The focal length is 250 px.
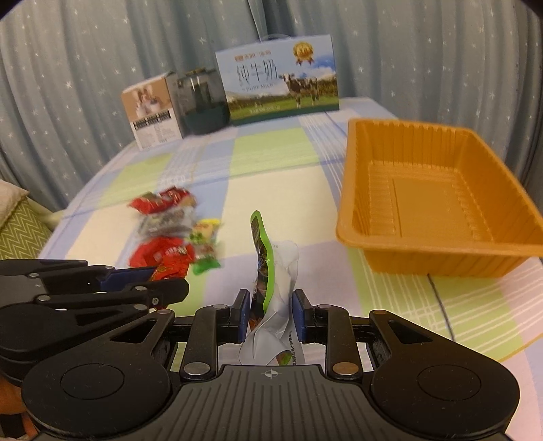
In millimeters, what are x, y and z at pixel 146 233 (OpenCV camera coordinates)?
(-163, -2, 302)

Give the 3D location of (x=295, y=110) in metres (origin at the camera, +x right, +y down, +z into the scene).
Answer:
(0.060, -0.304, 0.570)

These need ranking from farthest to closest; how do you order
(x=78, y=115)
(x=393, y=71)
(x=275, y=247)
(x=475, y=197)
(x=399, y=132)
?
1. (x=78, y=115)
2. (x=393, y=71)
3. (x=399, y=132)
4. (x=475, y=197)
5. (x=275, y=247)

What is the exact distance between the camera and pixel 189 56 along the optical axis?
2.178ft

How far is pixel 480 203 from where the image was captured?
24.9 centimetres

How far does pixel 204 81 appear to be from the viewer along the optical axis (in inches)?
20.36

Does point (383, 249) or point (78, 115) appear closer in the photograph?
point (383, 249)

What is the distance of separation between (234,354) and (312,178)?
0.871ft

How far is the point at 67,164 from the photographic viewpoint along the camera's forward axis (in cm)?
86.3

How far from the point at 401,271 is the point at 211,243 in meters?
0.196

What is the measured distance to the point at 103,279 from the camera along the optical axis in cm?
14.5

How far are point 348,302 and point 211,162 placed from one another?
0.358 metres

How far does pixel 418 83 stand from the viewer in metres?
0.647

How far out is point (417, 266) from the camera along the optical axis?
193 millimetres

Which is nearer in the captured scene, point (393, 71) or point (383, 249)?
point (383, 249)

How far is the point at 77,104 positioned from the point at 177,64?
0.436 meters

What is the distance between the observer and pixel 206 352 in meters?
0.064

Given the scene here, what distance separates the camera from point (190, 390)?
0.157 ft

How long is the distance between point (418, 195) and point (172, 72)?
2.162 feet

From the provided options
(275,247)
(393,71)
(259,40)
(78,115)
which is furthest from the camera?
(78,115)

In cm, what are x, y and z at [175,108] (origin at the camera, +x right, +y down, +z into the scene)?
(-24.6, -32.6, 56.4)

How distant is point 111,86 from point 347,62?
0.807m
